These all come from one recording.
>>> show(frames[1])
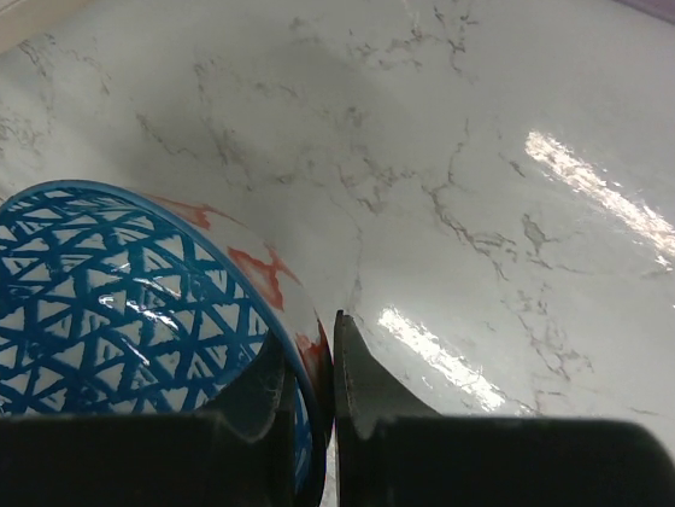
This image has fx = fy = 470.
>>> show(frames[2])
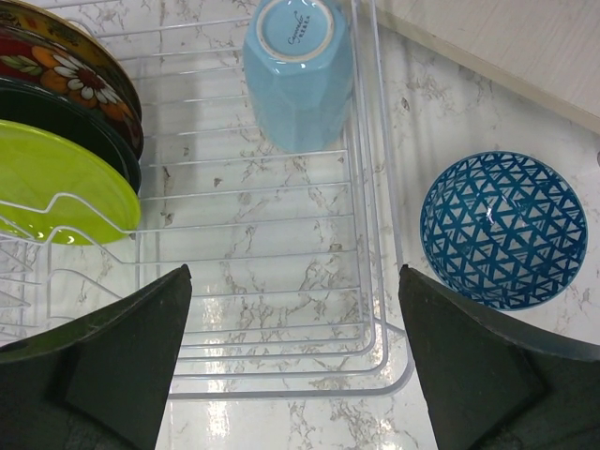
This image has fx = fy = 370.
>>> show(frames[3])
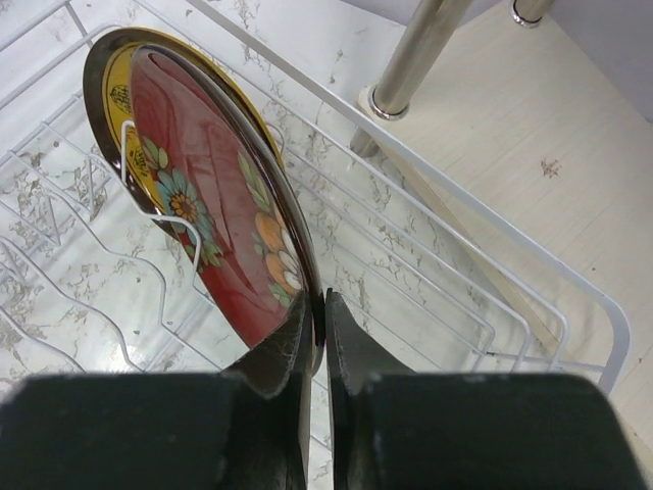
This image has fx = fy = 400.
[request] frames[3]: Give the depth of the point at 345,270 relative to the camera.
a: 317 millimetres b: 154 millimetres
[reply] a
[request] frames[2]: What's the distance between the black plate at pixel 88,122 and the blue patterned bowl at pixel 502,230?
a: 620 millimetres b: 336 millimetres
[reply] b
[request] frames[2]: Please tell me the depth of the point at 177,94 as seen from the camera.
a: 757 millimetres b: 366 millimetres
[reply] b
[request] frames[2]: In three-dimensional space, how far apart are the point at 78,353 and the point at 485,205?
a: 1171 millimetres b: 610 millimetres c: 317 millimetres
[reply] c
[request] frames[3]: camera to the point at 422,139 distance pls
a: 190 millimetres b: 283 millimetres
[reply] b
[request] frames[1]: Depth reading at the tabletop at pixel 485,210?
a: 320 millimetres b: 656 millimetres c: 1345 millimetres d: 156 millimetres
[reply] d
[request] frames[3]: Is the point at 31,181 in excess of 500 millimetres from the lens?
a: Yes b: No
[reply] b
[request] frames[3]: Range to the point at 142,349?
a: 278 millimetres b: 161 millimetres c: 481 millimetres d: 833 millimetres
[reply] a
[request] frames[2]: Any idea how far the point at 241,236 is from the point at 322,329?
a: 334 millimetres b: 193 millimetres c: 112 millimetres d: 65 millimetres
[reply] c
